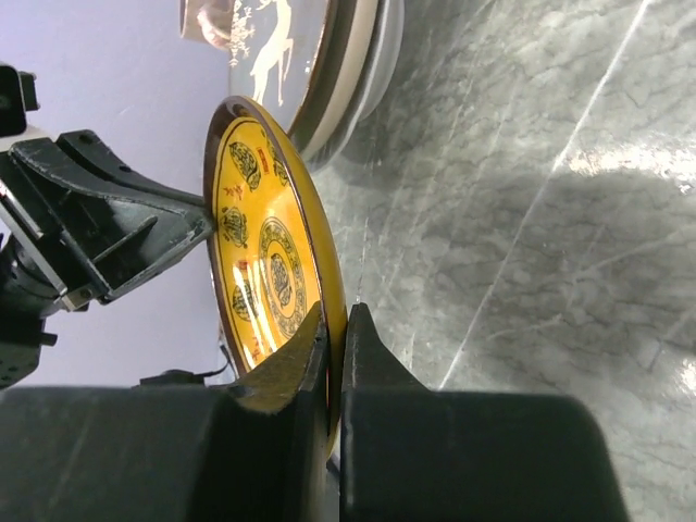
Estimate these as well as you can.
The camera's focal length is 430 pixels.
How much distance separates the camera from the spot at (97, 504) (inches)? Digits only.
1.1
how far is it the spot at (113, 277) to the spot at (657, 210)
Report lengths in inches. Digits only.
10.5
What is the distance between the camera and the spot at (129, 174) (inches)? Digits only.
10.0
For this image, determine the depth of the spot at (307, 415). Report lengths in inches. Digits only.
2.6
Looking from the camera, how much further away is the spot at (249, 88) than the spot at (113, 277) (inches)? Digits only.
4.5
